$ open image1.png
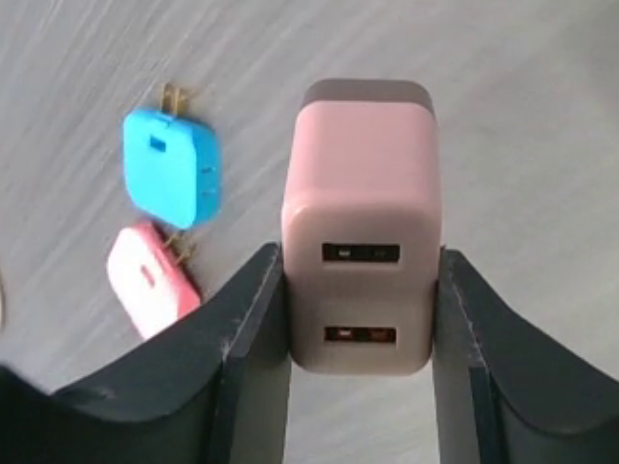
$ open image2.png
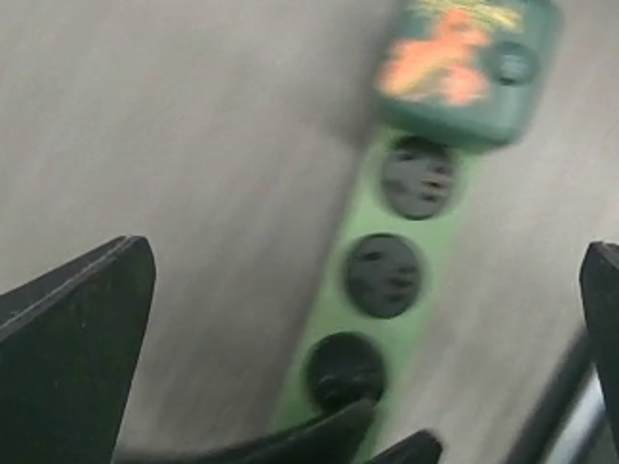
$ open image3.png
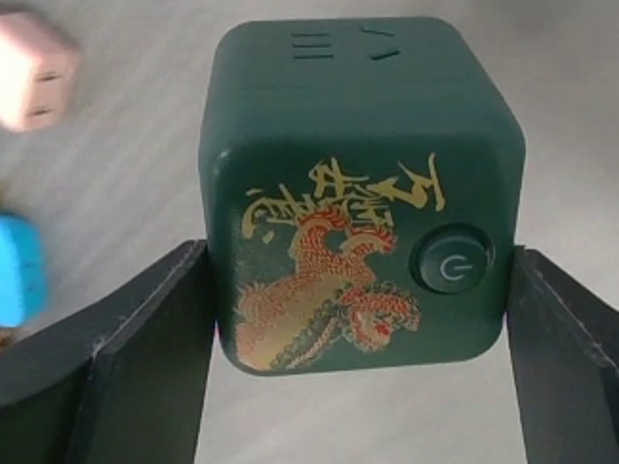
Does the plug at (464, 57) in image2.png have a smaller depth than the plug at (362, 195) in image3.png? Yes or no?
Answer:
no
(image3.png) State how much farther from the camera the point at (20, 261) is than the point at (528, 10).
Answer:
around 155 mm
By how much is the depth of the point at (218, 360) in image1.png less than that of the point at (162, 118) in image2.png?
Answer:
264 mm
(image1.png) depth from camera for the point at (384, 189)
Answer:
around 118 mm
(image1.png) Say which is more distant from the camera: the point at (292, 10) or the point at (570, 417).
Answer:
the point at (292, 10)
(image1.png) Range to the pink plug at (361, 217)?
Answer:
around 118 mm
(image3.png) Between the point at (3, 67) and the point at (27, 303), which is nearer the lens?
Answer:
the point at (3, 67)
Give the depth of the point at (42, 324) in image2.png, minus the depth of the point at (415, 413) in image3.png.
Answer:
-188 mm
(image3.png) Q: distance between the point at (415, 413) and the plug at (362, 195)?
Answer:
around 192 mm
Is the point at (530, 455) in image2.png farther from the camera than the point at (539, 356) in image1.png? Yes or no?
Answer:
yes
